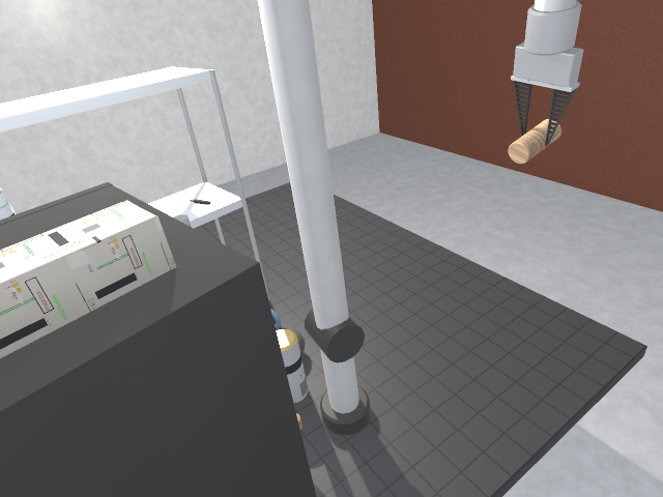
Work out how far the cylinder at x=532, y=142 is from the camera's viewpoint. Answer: around 65.8 centimeters
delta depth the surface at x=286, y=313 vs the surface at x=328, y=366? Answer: around 33.9 centimeters
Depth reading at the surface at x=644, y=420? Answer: around 142.9 centimeters
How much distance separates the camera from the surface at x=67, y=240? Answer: around 24.9 centimeters
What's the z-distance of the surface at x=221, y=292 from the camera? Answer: around 26.3 centimeters
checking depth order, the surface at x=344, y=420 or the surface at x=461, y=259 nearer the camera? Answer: the surface at x=344, y=420
